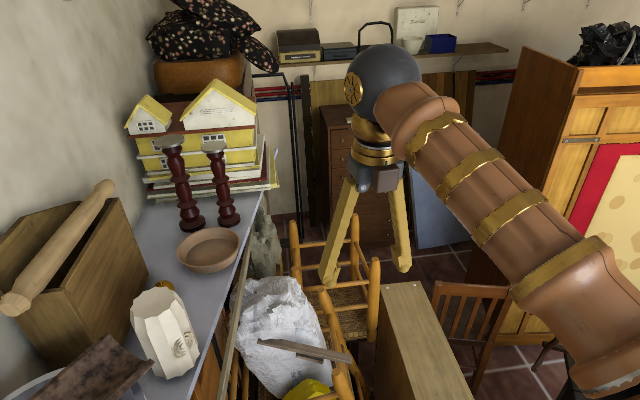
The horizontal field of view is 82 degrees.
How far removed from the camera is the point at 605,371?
0.259 meters

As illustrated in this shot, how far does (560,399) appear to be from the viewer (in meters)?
1.596

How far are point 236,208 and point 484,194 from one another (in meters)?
1.022

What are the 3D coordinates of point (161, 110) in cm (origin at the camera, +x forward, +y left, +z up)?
(119.5, 51.0, 28.8)

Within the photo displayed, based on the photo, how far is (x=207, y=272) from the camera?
3.275 feet

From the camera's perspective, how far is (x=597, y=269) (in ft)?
0.924

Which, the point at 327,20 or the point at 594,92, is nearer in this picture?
the point at 594,92

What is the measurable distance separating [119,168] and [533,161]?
5.565 ft

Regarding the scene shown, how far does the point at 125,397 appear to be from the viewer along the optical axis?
2.061 ft

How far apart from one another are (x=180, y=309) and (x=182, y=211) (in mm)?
495

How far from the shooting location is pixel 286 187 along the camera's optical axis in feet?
10.589

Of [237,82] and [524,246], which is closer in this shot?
[524,246]

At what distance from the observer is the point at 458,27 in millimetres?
2693

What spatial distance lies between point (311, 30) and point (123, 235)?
80.34 inches

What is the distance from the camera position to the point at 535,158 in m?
1.691

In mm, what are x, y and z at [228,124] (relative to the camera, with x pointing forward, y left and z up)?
(1194, 294, 243)

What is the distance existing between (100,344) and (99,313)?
0.517ft

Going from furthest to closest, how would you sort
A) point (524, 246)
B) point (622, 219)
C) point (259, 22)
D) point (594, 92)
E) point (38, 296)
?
point (259, 22)
point (622, 219)
point (594, 92)
point (38, 296)
point (524, 246)

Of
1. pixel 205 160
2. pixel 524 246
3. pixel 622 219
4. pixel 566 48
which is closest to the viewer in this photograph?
pixel 524 246

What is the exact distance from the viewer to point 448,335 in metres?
1.805

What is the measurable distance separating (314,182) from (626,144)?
2158mm

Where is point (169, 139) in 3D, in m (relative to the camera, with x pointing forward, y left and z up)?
(1.031, 0.418, 0.168)
